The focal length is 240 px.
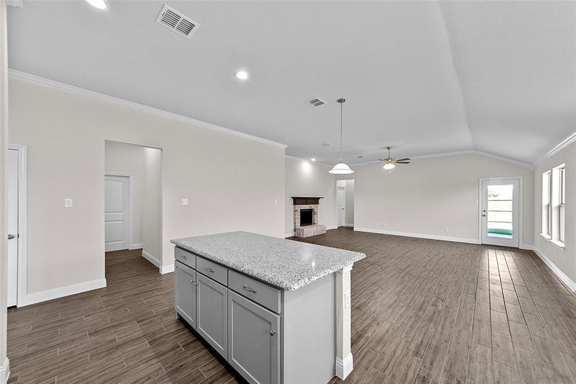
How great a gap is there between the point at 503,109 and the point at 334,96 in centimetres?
233

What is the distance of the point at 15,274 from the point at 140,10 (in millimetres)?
3344

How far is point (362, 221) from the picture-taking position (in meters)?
9.38

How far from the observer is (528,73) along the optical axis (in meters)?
2.25

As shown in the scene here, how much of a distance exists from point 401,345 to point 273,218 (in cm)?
428

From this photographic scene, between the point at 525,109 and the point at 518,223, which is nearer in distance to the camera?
the point at 525,109

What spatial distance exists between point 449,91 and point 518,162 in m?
5.24

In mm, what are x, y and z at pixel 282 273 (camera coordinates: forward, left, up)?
(1494, 32, -517)

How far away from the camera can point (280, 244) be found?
2.41 metres

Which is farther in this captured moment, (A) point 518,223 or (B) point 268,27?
(A) point 518,223

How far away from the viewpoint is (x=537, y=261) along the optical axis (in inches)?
200

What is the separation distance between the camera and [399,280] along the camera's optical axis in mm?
3922

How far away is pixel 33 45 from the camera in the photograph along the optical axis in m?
2.32

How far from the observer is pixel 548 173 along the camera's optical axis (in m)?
4.96

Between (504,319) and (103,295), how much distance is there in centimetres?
500

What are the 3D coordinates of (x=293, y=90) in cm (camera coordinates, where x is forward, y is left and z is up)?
(315, -7, 135)

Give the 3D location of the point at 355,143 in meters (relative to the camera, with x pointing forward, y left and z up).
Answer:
(6.07, -1.75, 1.24)

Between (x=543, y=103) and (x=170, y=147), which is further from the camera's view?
(x=170, y=147)

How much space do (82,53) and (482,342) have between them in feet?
16.0

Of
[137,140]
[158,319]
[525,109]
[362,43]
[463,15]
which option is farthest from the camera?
[137,140]

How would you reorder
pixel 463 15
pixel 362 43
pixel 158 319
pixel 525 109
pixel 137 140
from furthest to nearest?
pixel 137 140 > pixel 525 109 > pixel 158 319 > pixel 362 43 > pixel 463 15

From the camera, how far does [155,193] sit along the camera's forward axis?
4.57 meters

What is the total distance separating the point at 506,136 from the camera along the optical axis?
4504 millimetres
